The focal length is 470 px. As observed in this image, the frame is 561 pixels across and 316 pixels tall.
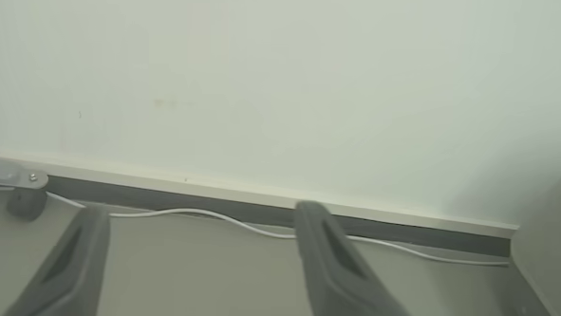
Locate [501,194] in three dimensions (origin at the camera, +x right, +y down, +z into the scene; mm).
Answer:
(393, 66, 886)

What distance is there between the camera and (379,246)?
2.924 ft

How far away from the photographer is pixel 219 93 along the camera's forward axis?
2.338 ft

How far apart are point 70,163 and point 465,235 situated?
740 mm

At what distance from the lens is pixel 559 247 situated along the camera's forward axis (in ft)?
2.232

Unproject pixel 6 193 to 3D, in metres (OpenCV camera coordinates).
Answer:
(-0.474, 0.060, 0.743)

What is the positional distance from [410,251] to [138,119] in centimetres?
55.3

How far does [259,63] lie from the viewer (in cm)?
69.2

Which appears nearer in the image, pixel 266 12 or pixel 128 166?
pixel 266 12

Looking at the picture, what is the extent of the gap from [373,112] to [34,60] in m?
0.524

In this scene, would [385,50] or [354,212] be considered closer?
[385,50]

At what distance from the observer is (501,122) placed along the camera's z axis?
0.794 meters

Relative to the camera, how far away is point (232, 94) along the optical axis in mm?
717

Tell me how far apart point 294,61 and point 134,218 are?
1.237 feet

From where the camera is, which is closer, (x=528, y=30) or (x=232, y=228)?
(x=528, y=30)

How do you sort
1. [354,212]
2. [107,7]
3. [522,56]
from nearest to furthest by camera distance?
[107,7] → [522,56] → [354,212]

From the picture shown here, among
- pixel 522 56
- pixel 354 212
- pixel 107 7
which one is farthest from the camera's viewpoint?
pixel 354 212

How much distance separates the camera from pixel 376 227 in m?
0.891

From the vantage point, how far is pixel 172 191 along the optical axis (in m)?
0.794

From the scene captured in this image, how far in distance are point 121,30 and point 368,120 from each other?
0.402 metres

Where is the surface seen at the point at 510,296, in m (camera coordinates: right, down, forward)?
(0.406, 0.248, 0.869)

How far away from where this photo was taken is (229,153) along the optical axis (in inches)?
30.68

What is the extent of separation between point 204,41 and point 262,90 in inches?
4.59
